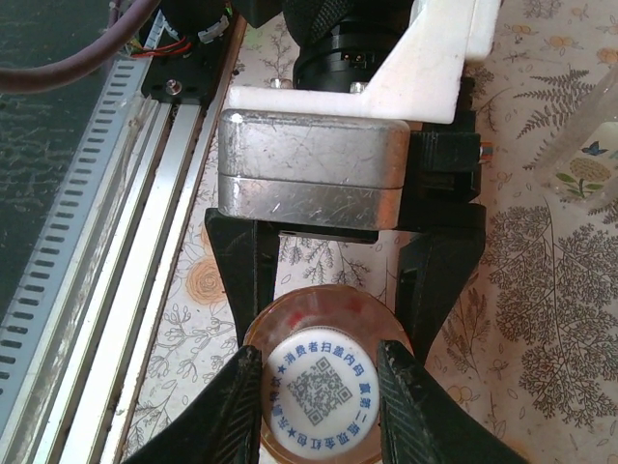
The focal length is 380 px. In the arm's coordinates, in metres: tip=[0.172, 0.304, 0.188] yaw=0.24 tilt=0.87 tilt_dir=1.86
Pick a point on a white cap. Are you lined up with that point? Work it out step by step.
White cap: pixel (321, 398)
Where the gripper would land, going straight down: (318, 361)
Offset right in the picture ≈ 0.000 m
Offset up in the picture ≈ -0.009 m
Picture right, in the arm's axes = (cos(yaw), sin(yaw)) = (cos(0.24), sin(0.24)) = (0.971, 0.238)
Picture up, in the arm's axes = (-sin(yaw), cos(yaw)) = (-0.238, 0.971)
Move = offset right · picture right + offset up · picture up = 0.000 · (0.971, 0.238) + (-0.009) · (-0.238, 0.971) = (0.002, -0.009) m
Goal = tip + move = (0.172, 0.304) + (0.002, -0.009) = (0.174, 0.295) m
Distance to move = √(0.002² + (-0.009)²) = 0.009 m
Lined up (within 0.02 m)? 0.009 < 0.02, so yes
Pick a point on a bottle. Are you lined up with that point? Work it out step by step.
Bottle: pixel (577, 166)
Where the gripper would land, going straight down: (318, 361)
Offset right in the picture ≈ 0.171 m
Offset up in the picture ≈ 0.131 m
Picture right, in the arm's axes = (cos(yaw), sin(yaw)) = (cos(0.24), sin(0.24)) = (0.971, 0.238)
Picture up, in the arm's axes = (-sin(yaw), cos(yaw)) = (-0.238, 0.971)
Move = offset right · picture right + offset up · picture up = 0.171 · (0.971, 0.238) + 0.131 · (-0.238, 0.971) = (0.135, 0.168) m
Goal = tip + move = (0.172, 0.304) + (0.135, 0.168) = (0.307, 0.472) m
Distance to move = √(0.135² + 0.168²) = 0.216 m
Lined up (within 0.02 m)? 0.216 ≥ 0.02, so no
